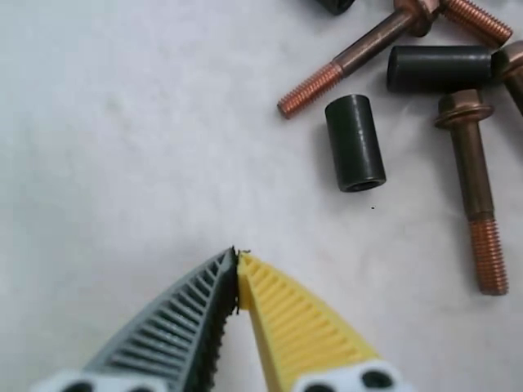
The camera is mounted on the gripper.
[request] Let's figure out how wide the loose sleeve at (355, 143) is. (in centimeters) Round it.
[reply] 2 cm
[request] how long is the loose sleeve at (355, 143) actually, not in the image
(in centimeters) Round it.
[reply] 4 cm
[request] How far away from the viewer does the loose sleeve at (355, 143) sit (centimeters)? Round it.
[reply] 14 cm
